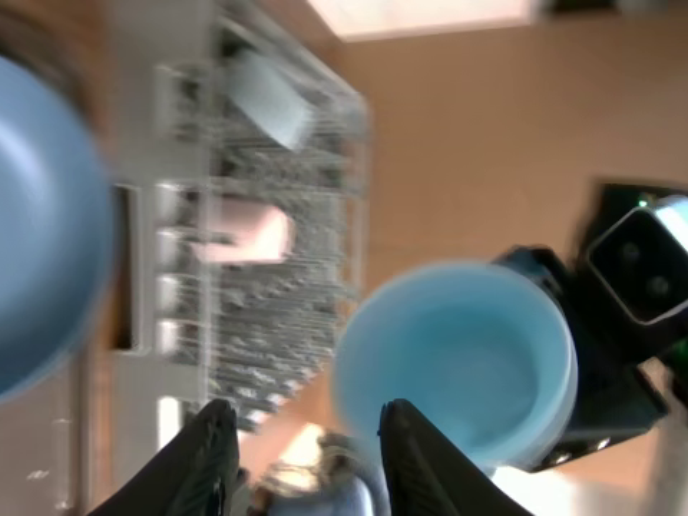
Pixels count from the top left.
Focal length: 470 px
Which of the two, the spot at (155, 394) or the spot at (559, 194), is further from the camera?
The spot at (559, 194).
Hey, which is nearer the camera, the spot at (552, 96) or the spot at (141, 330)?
The spot at (141, 330).
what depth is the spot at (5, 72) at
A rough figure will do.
253 millimeters.
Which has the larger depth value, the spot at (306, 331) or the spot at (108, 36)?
The spot at (306, 331).
